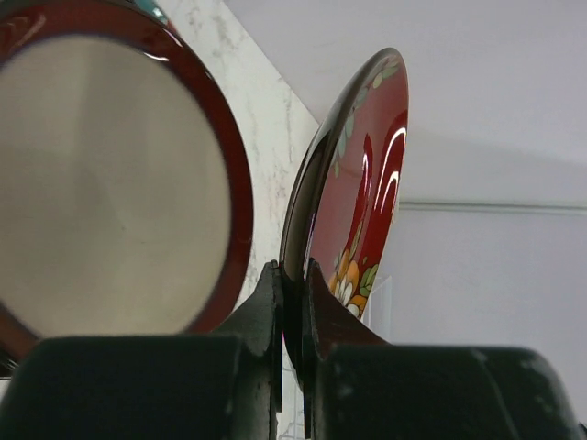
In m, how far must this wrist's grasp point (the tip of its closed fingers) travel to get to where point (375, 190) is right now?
0.08

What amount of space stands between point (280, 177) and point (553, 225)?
2.755ft

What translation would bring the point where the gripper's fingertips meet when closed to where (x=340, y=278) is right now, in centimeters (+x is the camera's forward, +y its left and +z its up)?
(4.5, -2.4, -1.2)

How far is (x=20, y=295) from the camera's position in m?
0.14

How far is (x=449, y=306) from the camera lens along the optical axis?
100.2 cm

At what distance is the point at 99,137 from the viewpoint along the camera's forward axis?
17.8 cm

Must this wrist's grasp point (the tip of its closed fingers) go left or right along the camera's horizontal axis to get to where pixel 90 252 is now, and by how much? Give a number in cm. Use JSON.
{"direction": "left", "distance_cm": 9.9}

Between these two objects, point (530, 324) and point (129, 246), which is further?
point (530, 324)

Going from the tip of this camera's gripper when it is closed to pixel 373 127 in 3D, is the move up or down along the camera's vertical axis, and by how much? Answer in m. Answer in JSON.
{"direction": "up", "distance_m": 0.065}

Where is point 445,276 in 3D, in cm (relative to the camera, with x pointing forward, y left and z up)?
(101.8, -41.6, -15.6)

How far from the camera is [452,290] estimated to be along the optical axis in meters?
1.00

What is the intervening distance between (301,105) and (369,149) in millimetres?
378

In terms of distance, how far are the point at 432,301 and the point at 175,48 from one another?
0.98 meters

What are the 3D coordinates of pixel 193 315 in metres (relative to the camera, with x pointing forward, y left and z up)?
(0.237, 0.070, -0.063)

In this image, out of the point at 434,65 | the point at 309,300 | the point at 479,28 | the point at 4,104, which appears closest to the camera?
the point at 309,300

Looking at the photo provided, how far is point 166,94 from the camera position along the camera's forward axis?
221 millimetres

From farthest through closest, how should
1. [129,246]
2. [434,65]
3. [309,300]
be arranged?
[434,65]
[129,246]
[309,300]

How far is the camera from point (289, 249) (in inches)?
4.67

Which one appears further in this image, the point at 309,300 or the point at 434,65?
the point at 434,65

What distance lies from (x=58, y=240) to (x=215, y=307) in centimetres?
11.8

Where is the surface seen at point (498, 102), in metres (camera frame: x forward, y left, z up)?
(0.475, -0.266, 0.159)

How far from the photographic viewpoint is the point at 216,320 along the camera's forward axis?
248mm

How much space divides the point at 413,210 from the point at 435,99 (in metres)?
0.62

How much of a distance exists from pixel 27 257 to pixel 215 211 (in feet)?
0.43

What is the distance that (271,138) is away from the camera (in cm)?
45.2

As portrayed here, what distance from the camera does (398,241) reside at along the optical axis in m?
1.08

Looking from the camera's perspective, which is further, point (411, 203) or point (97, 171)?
point (411, 203)
